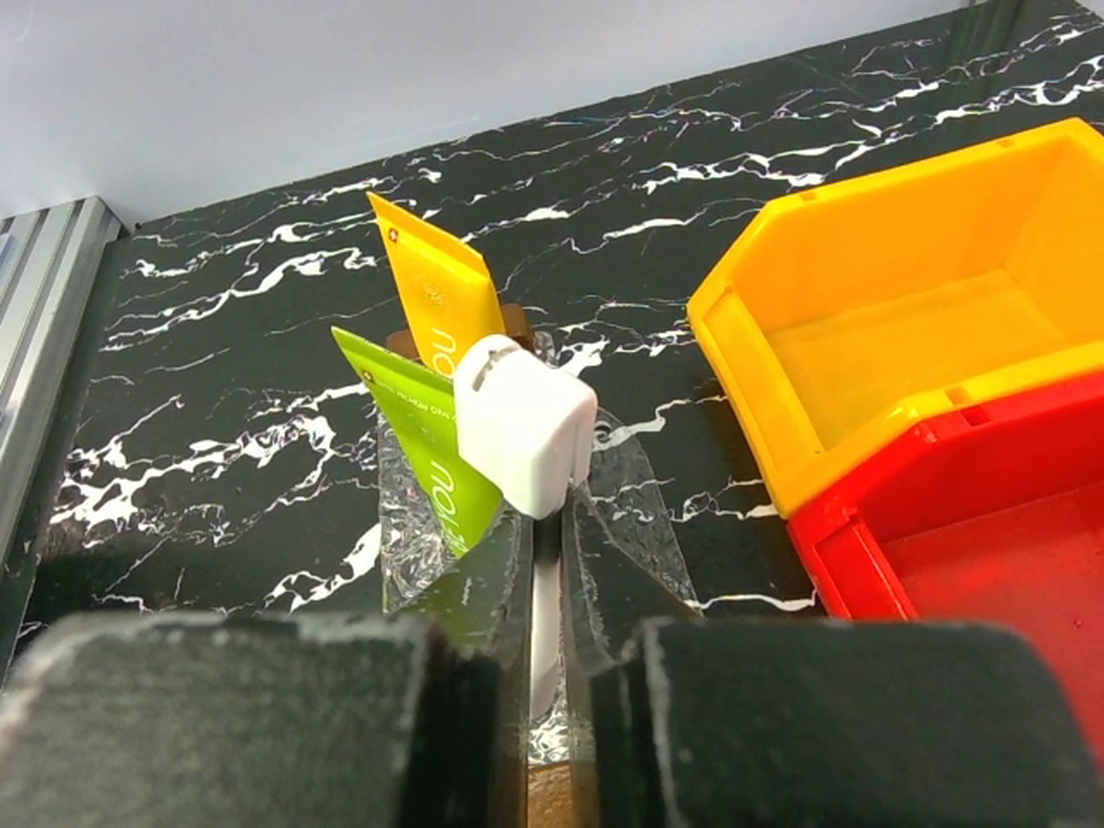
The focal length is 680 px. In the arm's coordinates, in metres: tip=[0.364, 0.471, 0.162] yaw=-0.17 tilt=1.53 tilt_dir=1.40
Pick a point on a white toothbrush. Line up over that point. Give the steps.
White toothbrush: pixel (514, 425)
Spot straight below the gripper: (550, 509)
Gap right in the image ≈ 0.001 m
Gap up in the image ≈ -0.009 m, after correcting for the viewing angle (in raw pixels, the point is above the landing spot)
Image right, in the arm's axes = (cos(yaw), sin(yaw)) = (cos(-0.17), sin(-0.17)) = (0.986, -0.169)
Image up, in the arm's axes = (-sin(yaw), cos(yaw)) = (0.169, 0.986)
Move = gap right × image right + gap up × image up = 0.001 × (0.986, -0.169) + (-0.009) × (0.169, 0.986) = (-0.001, -0.009) m
New position = tip + move = (0.364, 0.471) + (-0.001, -0.009) = (0.363, 0.462) m
Length of the move = √((-0.001)² + (-0.009)²) = 0.009 m
Lined up before the move (within 0.02 m)? 0.009 < 0.02, so yes
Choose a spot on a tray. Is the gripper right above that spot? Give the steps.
Tray: pixel (630, 501)
Spot straight below the gripper: (550, 509)
Gap right in the image ≈ 0.016 m
Gap up in the image ≈ 0.084 m
Image right, in the arm's axes = (cos(yaw), sin(yaw)) = (cos(-0.17), sin(-0.17)) = (0.986, -0.169)
Image up, in the arm's axes = (-sin(yaw), cos(yaw)) = (0.169, 0.986)
Move = gap right × image right + gap up × image up = 0.016 × (0.986, -0.169) + 0.084 × (0.169, 0.986) = (0.030, 0.080) m
New position = tip + move = (0.364, 0.471) + (0.030, 0.080) = (0.394, 0.551) m
Length of the move = √(0.030² + 0.080²) = 0.085 m
Lined up (within 0.02 m)? 0.085 ≥ 0.02, so no
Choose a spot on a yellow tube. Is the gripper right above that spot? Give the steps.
Yellow tube: pixel (435, 287)
Spot straight below the gripper: (550, 509)
Gap right in the image ≈ -0.032 m
Gap up in the image ≈ 0.072 m
Image right, in the arm's axes = (cos(yaw), sin(yaw)) = (cos(-0.17), sin(-0.17)) = (0.986, -0.169)
Image up, in the arm's axes = (-sin(yaw), cos(yaw)) = (0.169, 0.986)
Move = gap right × image right + gap up × image up = -0.032 × (0.986, -0.169) + 0.072 × (0.169, 0.986) = (-0.019, 0.076) m
New position = tip + move = (0.364, 0.471) + (-0.019, 0.076) = (0.345, 0.547) m
Length of the move = √((-0.019)² + 0.076²) = 0.078 m
Lined up (within 0.02 m)? 0.078 ≥ 0.02, so no
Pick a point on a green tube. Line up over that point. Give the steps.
Green tube: pixel (425, 475)
Spot straight below the gripper: (550, 509)
Gap right in the image ≈ -0.039 m
Gap up in the image ≈ 0.029 m
Image right, in the arm's axes = (cos(yaw), sin(yaw)) = (cos(-0.17), sin(-0.17)) = (0.986, -0.169)
Image up, in the arm's axes = (-sin(yaw), cos(yaw)) = (0.169, 0.986)
Move = gap right × image right + gap up × image up = -0.039 × (0.986, -0.169) + 0.029 × (0.169, 0.986) = (-0.034, 0.035) m
New position = tip + move = (0.364, 0.471) + (-0.034, 0.035) = (0.330, 0.506) m
Length of the move = √((-0.034)² + 0.035²) = 0.049 m
Lined up before the move (within 0.02 m)? 0.049 ≥ 0.02, so no
